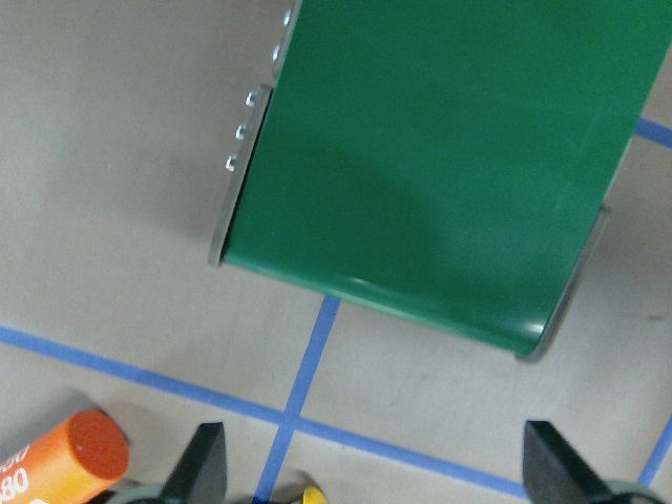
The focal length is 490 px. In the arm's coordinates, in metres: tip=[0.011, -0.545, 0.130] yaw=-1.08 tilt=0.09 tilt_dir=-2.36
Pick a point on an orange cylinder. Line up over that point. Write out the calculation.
Orange cylinder: pixel (78, 459)
Going straight down, the gripper lands at: (353, 307)
Gap right in the image ≈ -0.150 m
Gap up in the image ≈ -0.070 m
Image right, in the arm's axes = (cos(yaw), sin(yaw)) = (cos(-1.08), sin(-1.08)) = (0.471, -0.882)
Image up, in the arm's axes = (-sin(yaw), cos(yaw)) = (0.882, 0.471)
Move = gap right × image right + gap up × image up = -0.150 × (0.471, -0.882) + (-0.070) × (0.882, 0.471) = (-0.132, 0.099) m
Goal = tip + move = (0.011, -0.545) + (-0.132, 0.099) = (-0.121, -0.446) m
Length of the move = √((-0.132)² + 0.099²) = 0.165 m
Lined up before the move (within 0.02 m)? 0.165 ≥ 0.02, so no
